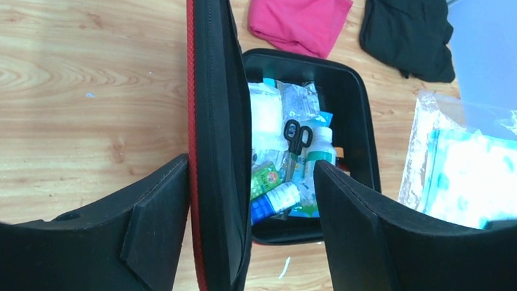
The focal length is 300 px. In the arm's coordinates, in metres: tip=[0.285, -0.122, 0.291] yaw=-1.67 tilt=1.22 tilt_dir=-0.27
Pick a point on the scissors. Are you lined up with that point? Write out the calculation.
Scissors: pixel (295, 130)
Where the gripper would land, going straight down: (163, 197)
Offset right in the image: about 0.175 m
Offset up in the image: about 0.105 m
Image right, in the arm's axes = (cos(yaw), sin(yaw)) = (cos(-1.67), sin(-1.67)) = (-0.099, -0.995)
Image up, in the arm's axes = (-sin(yaw), cos(yaw)) = (0.995, -0.099)
Move = offset right * image right + offset up * image up = 0.175 * (-0.099, -0.995) + 0.105 * (0.995, -0.099) = (0.087, -0.185) m
New position = tip + move = (0.285, -0.122) + (0.087, -0.185) = (0.372, -0.307) m
Length of the move = sqrt(0.087^2 + (-0.185)^2) = 0.204 m
Lined up (within 0.02 m)? 0.204 >= 0.02, so no
